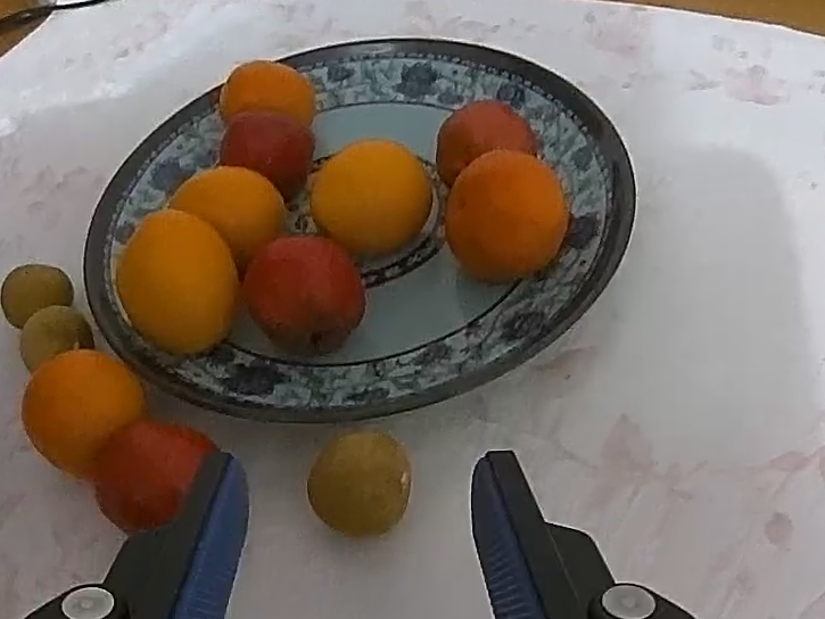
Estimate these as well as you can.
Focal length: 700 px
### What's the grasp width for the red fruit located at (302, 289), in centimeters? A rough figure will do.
roughly 3 centimeters

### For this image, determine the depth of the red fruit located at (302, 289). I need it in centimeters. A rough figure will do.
17 centimeters, roughly.

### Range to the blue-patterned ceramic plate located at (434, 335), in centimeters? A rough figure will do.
19 centimeters or so.

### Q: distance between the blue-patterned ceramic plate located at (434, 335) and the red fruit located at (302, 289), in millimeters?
Roughly 40 millimeters.

